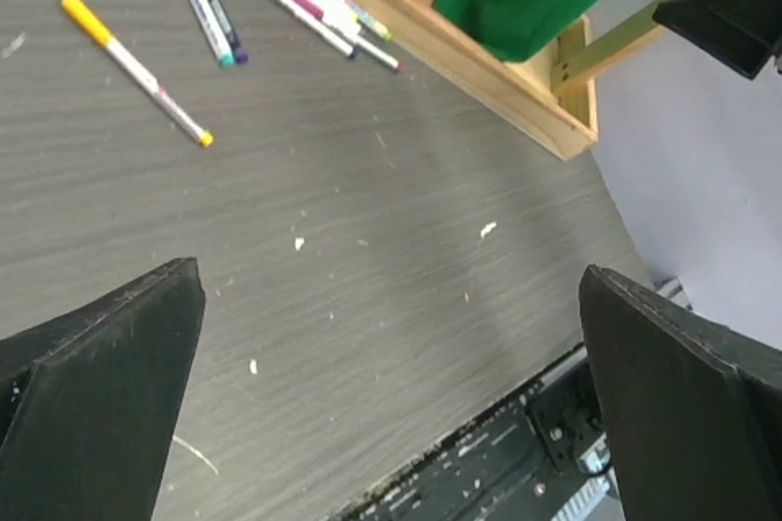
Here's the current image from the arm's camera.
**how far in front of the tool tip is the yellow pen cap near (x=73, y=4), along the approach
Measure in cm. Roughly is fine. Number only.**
32

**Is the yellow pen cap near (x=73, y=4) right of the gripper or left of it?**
left

